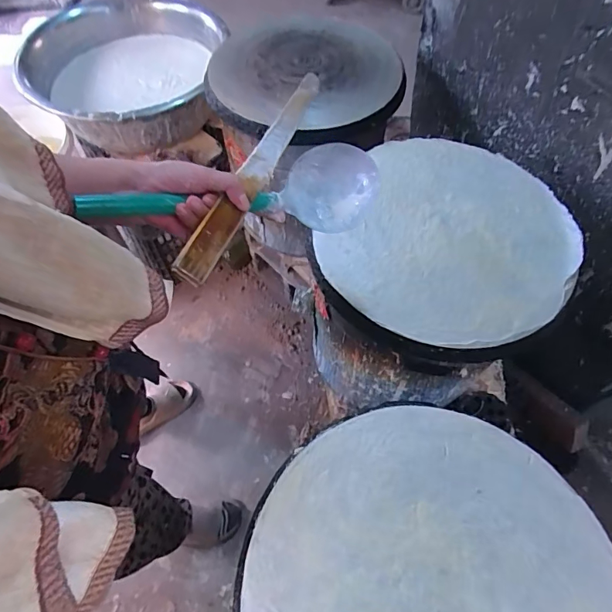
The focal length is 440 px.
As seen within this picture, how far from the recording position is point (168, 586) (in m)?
1.21

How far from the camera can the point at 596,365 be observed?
109.1 cm

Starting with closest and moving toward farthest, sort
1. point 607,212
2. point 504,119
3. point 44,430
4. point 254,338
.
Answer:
point 44,430
point 607,212
point 504,119
point 254,338

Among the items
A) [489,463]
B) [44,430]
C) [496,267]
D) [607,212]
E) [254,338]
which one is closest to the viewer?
[44,430]

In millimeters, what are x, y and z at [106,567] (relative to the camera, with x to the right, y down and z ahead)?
(-118, 155, 259)

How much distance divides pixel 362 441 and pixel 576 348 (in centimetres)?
86.0

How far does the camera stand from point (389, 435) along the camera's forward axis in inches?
20.23

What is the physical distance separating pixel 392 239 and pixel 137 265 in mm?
419

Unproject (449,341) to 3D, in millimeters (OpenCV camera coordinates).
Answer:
(186, 46, 567)

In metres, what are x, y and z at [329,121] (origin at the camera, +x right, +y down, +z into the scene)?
(0.042, -0.330, 0.784)

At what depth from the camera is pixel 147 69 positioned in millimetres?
1167

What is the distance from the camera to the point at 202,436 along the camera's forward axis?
139.3 cm

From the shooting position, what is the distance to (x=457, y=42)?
88.5 centimetres

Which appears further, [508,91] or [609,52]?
[508,91]

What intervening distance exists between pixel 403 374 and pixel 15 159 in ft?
1.92

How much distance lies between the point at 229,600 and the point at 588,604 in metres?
1.04

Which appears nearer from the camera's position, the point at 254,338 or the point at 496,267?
the point at 496,267

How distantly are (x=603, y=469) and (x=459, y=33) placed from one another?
1.29 metres

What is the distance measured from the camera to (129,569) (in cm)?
67.4

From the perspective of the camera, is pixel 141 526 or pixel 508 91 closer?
pixel 141 526

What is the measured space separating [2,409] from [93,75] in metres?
1.26

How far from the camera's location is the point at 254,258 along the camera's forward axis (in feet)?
5.40

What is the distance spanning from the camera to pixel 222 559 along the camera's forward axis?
123.0 cm
